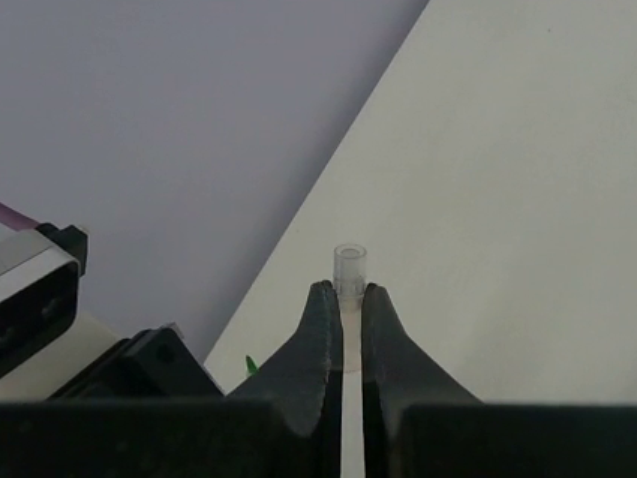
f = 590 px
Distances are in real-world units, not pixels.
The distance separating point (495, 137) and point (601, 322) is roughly 0.24 metres.
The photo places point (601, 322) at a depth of 0.39 metres.
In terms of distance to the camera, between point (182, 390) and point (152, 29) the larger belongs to point (152, 29).
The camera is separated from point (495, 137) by 0.57 metres.
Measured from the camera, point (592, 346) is 0.39 metres away.
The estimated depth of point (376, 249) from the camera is 0.62 metres.
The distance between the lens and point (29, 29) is 0.64 metres.
